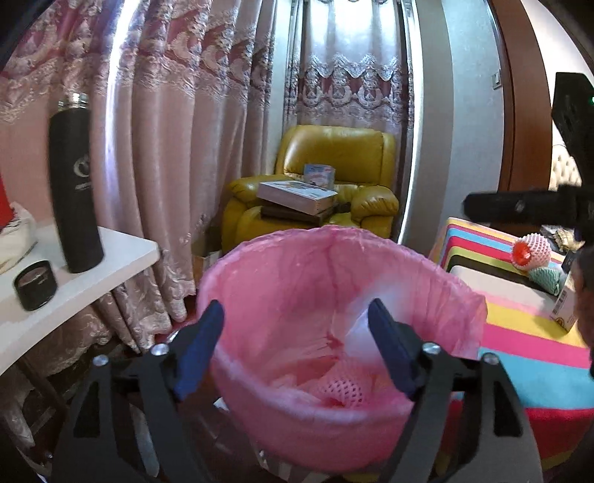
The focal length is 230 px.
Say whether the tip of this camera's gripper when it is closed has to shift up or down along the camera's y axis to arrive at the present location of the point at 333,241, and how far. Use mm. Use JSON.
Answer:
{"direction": "up", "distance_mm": 38}

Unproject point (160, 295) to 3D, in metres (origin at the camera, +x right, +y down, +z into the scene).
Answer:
(-0.654, 0.247, 0.938)

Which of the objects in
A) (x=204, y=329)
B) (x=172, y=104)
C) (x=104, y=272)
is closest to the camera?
(x=204, y=329)

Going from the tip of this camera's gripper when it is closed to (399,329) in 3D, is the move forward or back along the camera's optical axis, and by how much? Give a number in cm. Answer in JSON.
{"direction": "back", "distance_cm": 4.8}

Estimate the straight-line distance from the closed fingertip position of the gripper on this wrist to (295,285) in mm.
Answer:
161

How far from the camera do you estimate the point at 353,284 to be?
280 millimetres

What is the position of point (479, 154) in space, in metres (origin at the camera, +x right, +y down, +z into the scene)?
(0.985, -0.483, 0.870)

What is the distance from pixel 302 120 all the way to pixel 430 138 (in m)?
1.16

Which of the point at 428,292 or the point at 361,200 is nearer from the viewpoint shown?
the point at 428,292

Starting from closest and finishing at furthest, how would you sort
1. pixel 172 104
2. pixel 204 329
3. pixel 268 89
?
pixel 204 329
pixel 172 104
pixel 268 89

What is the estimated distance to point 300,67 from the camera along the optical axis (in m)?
1.70

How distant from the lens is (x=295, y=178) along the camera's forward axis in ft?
5.58

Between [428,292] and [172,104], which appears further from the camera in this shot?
[172,104]

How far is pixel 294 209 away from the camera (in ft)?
3.63

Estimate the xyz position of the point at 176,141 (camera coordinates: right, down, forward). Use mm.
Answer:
(-579, -490, 905)

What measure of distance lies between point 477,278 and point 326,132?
1671 millimetres

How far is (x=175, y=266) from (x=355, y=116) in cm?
182.3

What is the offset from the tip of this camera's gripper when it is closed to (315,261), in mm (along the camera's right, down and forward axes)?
(23, -13, 158)

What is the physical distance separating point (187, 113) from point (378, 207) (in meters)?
1.06

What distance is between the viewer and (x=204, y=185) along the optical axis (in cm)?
123.3

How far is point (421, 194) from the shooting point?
162.5 centimetres

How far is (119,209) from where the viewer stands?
66.5 centimetres

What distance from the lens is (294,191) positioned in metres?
1.09

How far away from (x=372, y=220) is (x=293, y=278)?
88.7 cm

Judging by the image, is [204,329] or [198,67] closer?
[204,329]

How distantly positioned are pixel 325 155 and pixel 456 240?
4.573ft

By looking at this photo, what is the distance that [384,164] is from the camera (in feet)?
5.10
